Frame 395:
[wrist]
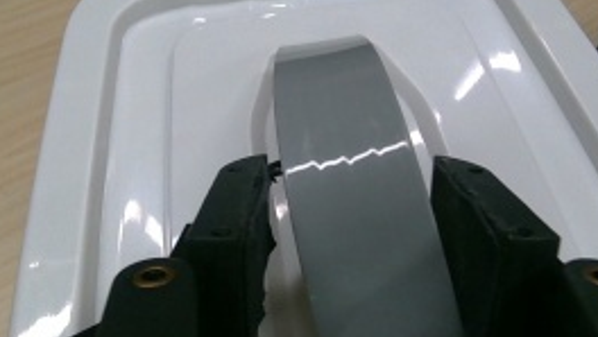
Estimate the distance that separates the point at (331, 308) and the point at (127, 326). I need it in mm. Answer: 41 millimetres
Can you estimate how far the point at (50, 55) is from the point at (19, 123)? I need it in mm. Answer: 60 millimetres
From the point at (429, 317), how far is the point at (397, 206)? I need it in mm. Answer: 22 millimetres
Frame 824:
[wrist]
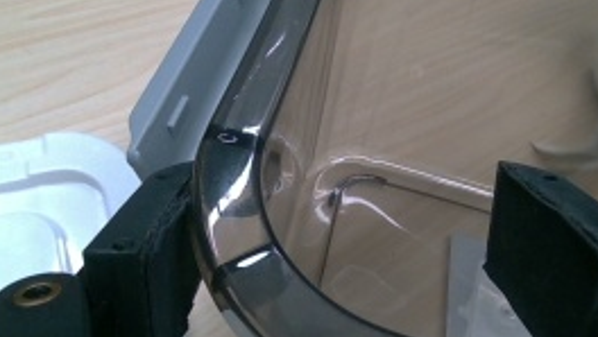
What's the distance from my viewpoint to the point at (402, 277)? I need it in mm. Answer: 217 millimetres
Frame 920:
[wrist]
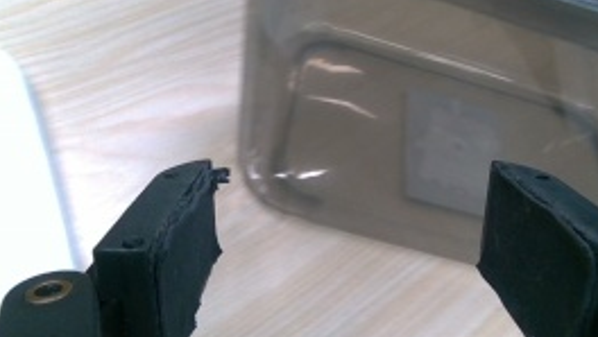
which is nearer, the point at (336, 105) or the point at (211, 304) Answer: the point at (211, 304)
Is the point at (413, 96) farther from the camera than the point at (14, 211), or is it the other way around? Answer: the point at (413, 96)
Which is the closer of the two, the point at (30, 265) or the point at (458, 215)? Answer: the point at (30, 265)
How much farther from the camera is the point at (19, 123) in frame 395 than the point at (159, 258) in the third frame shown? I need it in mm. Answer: 246 millimetres
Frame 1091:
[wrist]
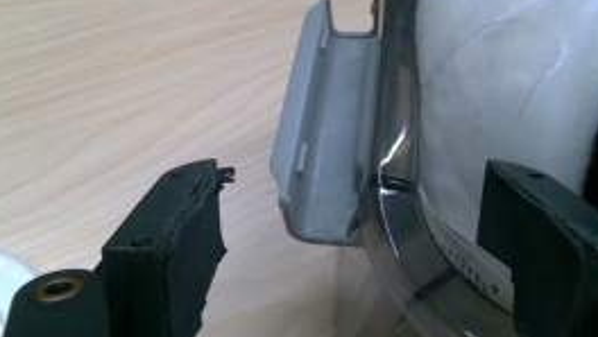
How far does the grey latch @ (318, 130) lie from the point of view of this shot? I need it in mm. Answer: 146 millimetres
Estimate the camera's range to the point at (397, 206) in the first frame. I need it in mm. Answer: 98 millimetres
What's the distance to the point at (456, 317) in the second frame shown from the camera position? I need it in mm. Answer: 207 millimetres
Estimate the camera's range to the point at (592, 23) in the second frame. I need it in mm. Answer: 204 millimetres
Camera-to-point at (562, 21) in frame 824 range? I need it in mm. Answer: 206 millimetres
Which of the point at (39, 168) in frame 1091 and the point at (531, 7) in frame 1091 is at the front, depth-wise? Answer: the point at (531, 7) in frame 1091
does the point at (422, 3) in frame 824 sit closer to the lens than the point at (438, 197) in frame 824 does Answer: yes
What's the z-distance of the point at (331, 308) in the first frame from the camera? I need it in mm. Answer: 91 millimetres
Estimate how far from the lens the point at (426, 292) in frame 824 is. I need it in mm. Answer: 214 millimetres
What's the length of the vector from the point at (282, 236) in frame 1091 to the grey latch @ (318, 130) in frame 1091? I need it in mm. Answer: 104 millimetres
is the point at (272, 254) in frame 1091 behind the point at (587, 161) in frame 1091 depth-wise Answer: yes
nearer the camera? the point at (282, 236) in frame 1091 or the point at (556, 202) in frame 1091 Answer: the point at (556, 202) in frame 1091
